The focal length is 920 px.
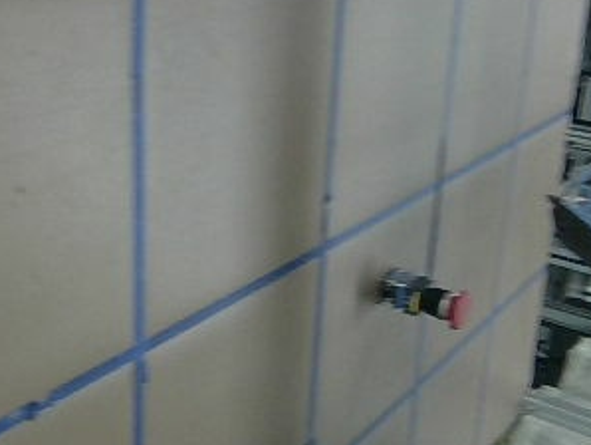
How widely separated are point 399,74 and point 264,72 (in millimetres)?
225

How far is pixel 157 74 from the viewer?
538 millimetres

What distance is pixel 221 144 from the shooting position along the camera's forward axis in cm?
61.4

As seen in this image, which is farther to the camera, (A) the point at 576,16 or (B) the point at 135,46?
(A) the point at 576,16

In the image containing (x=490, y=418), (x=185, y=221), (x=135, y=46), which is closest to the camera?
(x=135, y=46)

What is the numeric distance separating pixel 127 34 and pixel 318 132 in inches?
9.81

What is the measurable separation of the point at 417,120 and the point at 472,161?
0.601ft

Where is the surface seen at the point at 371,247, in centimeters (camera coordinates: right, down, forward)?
(7.1, 2.3, 87.3)

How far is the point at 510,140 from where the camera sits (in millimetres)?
1159

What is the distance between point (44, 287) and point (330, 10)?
32.4 cm

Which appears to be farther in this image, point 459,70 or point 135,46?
point 459,70

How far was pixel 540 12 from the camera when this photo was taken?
3.734 ft

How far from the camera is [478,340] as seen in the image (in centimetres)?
124.8

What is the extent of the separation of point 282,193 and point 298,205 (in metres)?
0.031

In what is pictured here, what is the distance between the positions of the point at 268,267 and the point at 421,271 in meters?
0.328

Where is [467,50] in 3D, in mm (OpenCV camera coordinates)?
(173, -175, 956)

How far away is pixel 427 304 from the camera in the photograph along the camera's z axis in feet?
2.950

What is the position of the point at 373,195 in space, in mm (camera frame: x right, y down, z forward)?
(70, -24, 847)

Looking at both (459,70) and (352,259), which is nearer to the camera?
(352,259)

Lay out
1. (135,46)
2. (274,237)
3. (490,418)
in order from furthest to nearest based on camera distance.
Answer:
(490,418), (274,237), (135,46)

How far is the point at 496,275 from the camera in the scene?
1.237 metres

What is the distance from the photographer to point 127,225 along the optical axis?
1.800 feet

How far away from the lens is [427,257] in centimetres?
100.3
